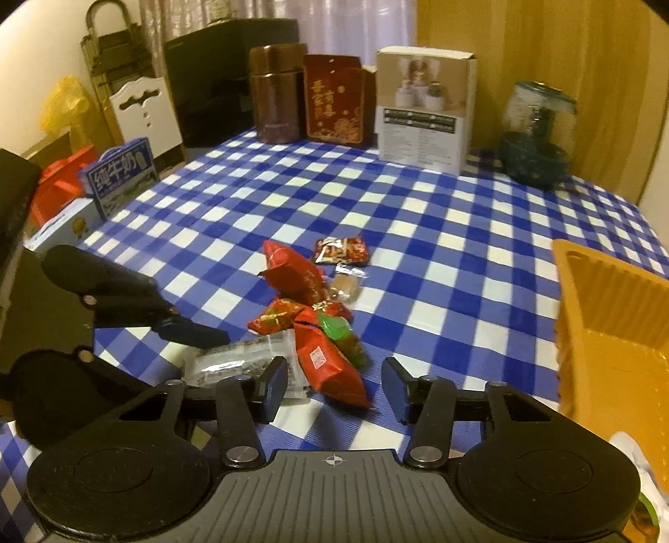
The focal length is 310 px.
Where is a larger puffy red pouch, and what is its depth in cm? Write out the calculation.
Position in the image: (292, 272)
Edges: (278, 294), (304, 258)
Size in pixels = √((304 − 278)² + (294 − 258)²) = 44 px
True size ≈ 3.5 cm
Distance from the camera = focal length × true size ÷ size in pixels = 310 × 3.5 ÷ 44 = 24.7 cm
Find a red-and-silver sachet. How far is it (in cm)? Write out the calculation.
Position in the image: (343, 249)
Edges: (314, 251), (369, 251)
Size in pixels = 369 − 314 = 55 px
True size ≈ 5.4 cm
Distance from the camera = focal length × true size ÷ size in pixels = 310 × 5.4 ÷ 55 = 30.4 cm
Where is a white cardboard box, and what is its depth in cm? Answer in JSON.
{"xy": [421, 107], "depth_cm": 37.8}
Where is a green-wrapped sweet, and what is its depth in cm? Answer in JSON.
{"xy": [335, 328], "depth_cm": 18.5}
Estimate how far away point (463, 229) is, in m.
0.324
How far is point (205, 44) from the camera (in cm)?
58.9
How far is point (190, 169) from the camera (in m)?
0.477
